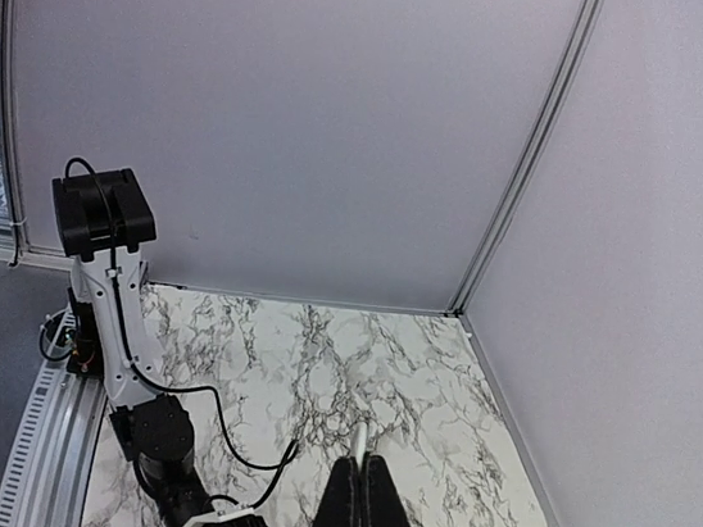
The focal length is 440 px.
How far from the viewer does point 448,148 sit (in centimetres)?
83.3

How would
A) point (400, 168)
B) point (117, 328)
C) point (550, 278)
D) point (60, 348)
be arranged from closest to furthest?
1. point (117, 328)
2. point (60, 348)
3. point (550, 278)
4. point (400, 168)

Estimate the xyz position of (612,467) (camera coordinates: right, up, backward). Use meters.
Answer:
(0.392, -0.311, -0.541)

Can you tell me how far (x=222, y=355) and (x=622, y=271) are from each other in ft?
2.23

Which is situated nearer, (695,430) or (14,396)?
(695,430)

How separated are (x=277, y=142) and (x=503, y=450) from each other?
2.270ft

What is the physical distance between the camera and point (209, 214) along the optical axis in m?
0.83

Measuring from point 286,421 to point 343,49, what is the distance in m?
0.62

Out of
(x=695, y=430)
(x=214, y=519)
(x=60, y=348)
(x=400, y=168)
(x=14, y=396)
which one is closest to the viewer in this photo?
(x=214, y=519)

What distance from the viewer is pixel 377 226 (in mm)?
915

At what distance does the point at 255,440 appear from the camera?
0.63m

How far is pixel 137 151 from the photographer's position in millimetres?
732

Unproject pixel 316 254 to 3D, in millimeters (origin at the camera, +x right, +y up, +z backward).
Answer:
(-74, 19, -931)

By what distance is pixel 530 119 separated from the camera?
81.8 cm

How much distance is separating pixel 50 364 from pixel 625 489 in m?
0.92

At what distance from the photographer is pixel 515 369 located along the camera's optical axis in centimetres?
82.6

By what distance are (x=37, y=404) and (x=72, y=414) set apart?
0.06 meters

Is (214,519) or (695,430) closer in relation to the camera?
(214,519)

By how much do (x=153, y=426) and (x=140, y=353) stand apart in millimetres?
84

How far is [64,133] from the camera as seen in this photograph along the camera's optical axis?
0.68 metres

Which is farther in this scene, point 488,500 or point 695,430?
point 488,500

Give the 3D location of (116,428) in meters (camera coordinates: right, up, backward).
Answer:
(-0.256, -0.181, -0.413)

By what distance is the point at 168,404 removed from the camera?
38.2 centimetres
